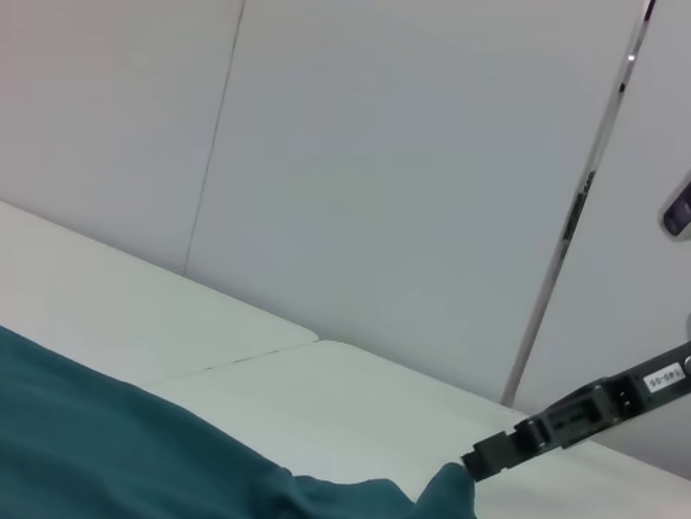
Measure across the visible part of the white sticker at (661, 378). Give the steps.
Real size ≈ 2.3 cm
Endpoints: (647, 386), (681, 369)
Size in the image = √((681 − 647)² + (386 − 369)²) = 38 px
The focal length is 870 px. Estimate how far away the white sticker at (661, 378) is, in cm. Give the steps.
Distance from the camera = focal length × real size / size in the image = 870 × 2.3 / 38 = 52.7 cm
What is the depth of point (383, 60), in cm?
83.8
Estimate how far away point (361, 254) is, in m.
0.880
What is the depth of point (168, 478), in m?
0.482
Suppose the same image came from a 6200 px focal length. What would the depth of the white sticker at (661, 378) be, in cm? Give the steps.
Distance from the camera = focal length × real size / size in the image = 6200 × 2.3 / 38 = 375.3 cm
